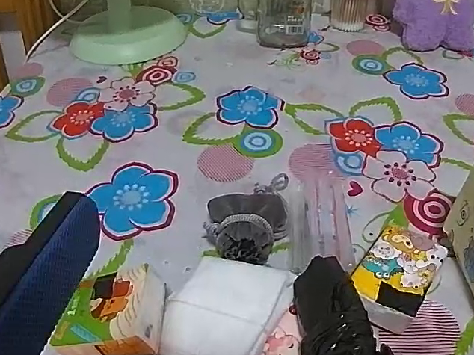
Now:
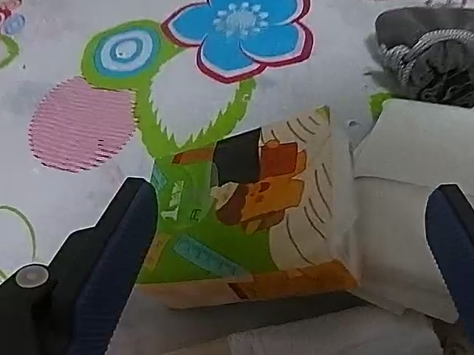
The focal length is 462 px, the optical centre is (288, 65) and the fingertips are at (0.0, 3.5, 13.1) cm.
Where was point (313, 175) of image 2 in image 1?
[132, 297]
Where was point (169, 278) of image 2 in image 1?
[66, 342]
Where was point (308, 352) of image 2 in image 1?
out of view
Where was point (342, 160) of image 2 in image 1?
[154, 291]
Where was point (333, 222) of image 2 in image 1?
[137, 319]
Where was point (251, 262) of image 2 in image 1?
[102, 335]
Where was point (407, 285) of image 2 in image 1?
out of view
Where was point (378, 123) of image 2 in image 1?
[196, 270]
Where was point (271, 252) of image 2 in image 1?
[110, 331]
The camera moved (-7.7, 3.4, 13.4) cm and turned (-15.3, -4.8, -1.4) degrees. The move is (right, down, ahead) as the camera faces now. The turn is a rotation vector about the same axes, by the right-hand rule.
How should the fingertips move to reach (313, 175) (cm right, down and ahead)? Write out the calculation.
Match in image 1: (132, 297)
Lens distortion: too large to triangulate
Depth ≈ 12.6 cm
Right of the camera = (x - centre x) * depth / focal length = (313 - 288) * 12.6 / 462 = 0.7 cm
Down from the camera = (y - centre y) * depth / focal length = (175 - 65) * 12.6 / 462 = 3.0 cm
From the fingertips = (right, down, depth) - fingertips = (0.7, 3.0, 12.6) - (0.0, 3.5, 13.1) = (0.7, -0.5, -0.5) cm
Between the fingers? yes
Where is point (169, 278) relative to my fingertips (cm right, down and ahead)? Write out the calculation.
Match in image 1: (66, 342)
Lens distortion: too large to triangulate
Depth ≈ 12.2 cm
Right of the camera ≈ -3.5 cm
Down from the camera ≈ 6.2 cm
From the fingertips = (right, down, depth) - fingertips = (-3.5, 6.2, 12.2) - (0.0, 3.5, 13.1) = (-3.5, 2.7, -0.9) cm
Between the fingers? no
